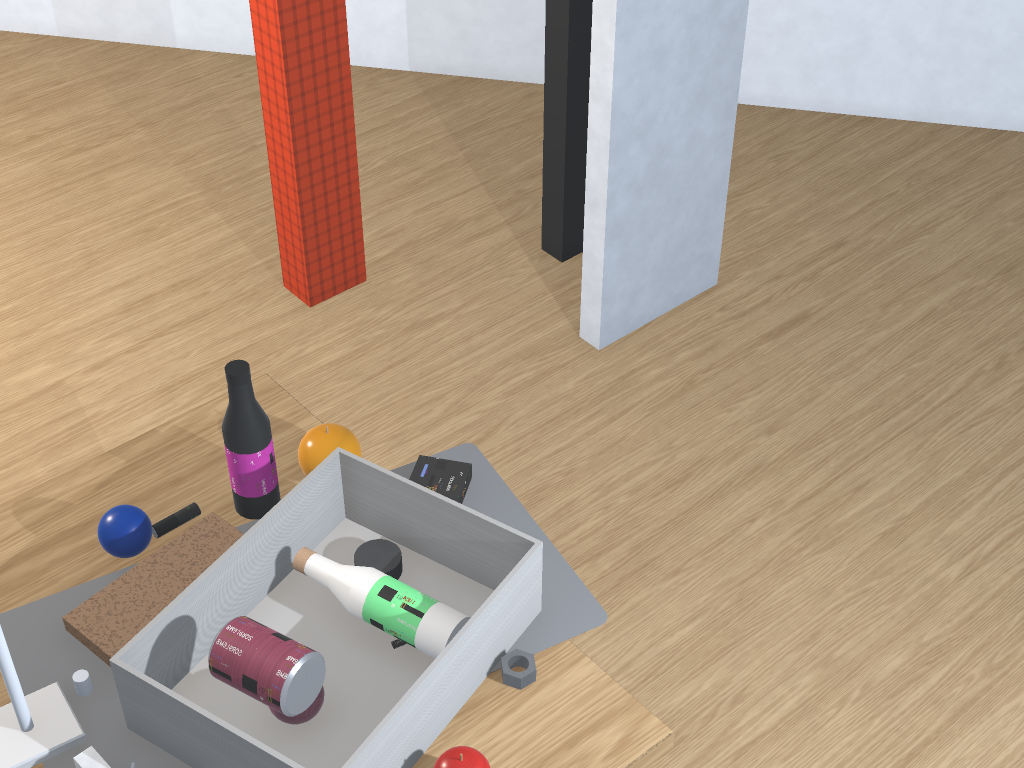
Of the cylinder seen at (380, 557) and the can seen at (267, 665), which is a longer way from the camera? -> the cylinder
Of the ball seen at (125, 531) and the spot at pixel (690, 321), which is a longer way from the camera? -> the spot at pixel (690, 321)
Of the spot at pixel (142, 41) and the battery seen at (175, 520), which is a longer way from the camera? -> the spot at pixel (142, 41)
